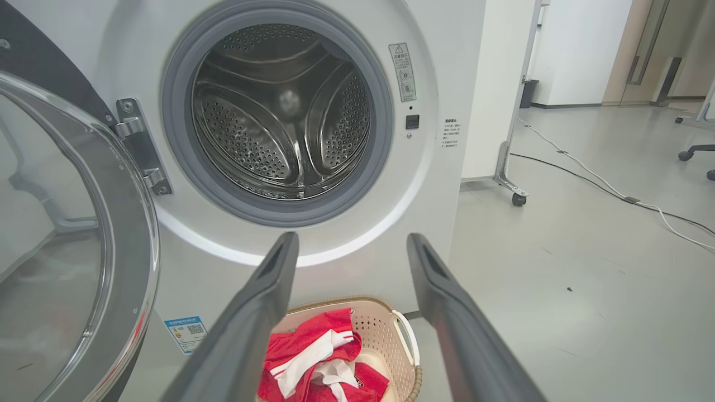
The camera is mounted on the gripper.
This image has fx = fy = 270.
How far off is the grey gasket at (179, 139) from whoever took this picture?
approx. 36.5 centimeters
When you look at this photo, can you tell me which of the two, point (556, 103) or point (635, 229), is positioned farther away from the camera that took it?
point (556, 103)
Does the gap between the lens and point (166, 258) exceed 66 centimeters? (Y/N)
N
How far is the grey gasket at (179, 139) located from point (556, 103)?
approx. 342.5 centimeters
